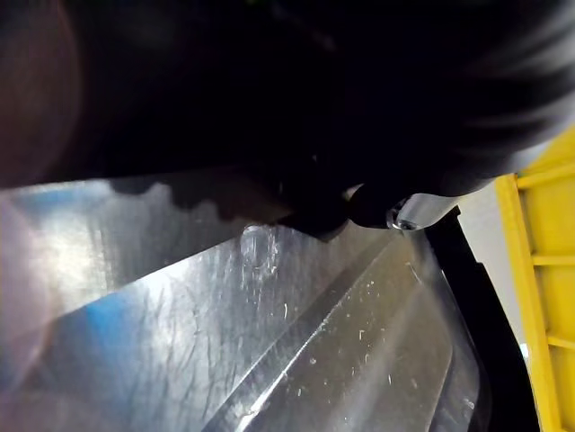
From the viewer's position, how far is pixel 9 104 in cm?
4.8

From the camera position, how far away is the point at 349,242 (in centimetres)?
10.1

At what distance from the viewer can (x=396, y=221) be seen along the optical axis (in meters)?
0.083

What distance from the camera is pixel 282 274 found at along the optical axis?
0.255 ft

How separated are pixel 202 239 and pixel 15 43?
5.0 centimetres

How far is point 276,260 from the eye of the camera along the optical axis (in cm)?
7.7

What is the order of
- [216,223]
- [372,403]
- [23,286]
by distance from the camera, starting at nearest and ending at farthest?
1. [23,286]
2. [216,223]
3. [372,403]

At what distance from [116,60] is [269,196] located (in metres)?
0.045

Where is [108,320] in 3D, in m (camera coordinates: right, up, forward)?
(-0.033, -0.017, 0.048)

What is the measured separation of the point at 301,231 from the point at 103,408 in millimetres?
60

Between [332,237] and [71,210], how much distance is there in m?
0.071

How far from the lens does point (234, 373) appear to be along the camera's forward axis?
0.203ft

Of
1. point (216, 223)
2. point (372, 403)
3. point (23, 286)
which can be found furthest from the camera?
point (372, 403)

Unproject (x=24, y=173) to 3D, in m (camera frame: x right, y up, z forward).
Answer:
(-0.047, 0.009, 0.047)

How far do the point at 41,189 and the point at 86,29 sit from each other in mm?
33

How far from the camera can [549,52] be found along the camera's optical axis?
0.040 meters

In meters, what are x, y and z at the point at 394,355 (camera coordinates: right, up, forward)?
(0.038, -0.049, 0.102)

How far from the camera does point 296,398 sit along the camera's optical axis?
2.70 inches

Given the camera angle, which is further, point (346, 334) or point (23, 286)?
point (346, 334)

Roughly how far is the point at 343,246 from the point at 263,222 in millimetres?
36

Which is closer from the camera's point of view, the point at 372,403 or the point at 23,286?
the point at 23,286

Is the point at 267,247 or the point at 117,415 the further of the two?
the point at 267,247

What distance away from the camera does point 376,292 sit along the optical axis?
0.345ft
